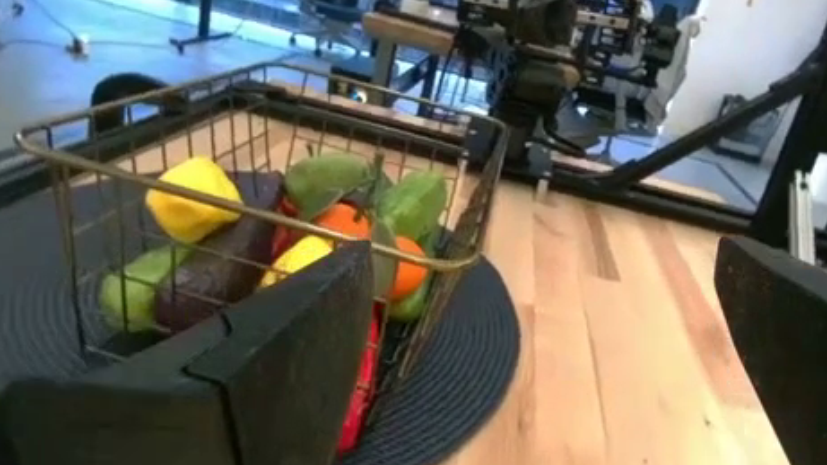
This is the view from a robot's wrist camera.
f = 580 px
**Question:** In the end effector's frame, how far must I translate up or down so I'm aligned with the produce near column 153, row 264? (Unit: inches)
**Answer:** You'd move 4.4 inches down.

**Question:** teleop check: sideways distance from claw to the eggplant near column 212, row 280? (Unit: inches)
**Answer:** Approximately 6.5 inches left.

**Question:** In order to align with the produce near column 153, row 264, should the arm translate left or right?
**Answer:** It's left for the produce near column 153, row 264.

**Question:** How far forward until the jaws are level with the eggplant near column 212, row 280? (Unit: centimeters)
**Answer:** The eggplant near column 212, row 280: 18.2 centimeters.

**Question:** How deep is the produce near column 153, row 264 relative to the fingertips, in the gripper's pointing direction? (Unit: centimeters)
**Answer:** The produce near column 153, row 264: 19.4 centimeters.

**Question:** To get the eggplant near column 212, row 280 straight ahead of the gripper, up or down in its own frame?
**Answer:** The gripper should go down.

